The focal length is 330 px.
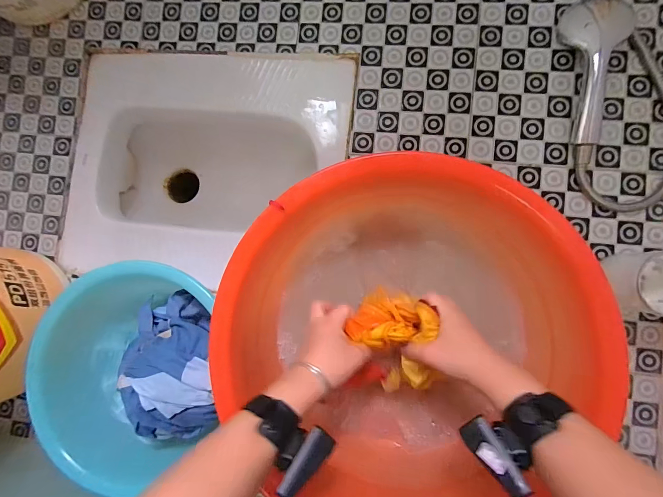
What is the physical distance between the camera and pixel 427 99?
1.732ft

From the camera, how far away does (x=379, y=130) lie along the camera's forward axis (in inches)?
20.93

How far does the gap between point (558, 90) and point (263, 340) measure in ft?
1.890

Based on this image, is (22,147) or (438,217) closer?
(438,217)

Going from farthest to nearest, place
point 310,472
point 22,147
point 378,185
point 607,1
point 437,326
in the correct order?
point 22,147 > point 607,1 > point 378,185 > point 437,326 > point 310,472

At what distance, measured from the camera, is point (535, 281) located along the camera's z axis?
0.433 metres

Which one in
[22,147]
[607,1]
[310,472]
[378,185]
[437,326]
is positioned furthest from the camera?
[22,147]

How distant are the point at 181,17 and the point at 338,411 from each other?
0.725m

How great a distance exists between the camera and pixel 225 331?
40.2 cm

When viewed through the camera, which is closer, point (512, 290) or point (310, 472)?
point (310, 472)

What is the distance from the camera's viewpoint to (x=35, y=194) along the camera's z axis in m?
0.618

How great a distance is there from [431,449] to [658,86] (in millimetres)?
618

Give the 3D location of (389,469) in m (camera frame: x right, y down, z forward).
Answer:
(0.081, 0.305, 0.456)

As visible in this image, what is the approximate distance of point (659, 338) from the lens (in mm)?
465

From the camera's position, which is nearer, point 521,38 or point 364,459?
point 364,459

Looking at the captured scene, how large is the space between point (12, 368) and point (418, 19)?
83.5 centimetres

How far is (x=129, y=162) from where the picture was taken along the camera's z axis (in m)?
0.668

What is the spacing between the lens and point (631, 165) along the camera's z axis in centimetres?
48.5

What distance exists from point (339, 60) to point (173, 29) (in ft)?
1.035

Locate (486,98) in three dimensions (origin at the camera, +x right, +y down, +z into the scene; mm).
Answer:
(244, -235, 517)

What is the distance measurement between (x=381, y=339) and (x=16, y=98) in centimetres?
81.0

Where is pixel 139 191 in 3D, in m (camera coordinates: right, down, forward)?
(-0.399, -0.120, 0.687)

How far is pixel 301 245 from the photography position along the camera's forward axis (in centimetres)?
47.2
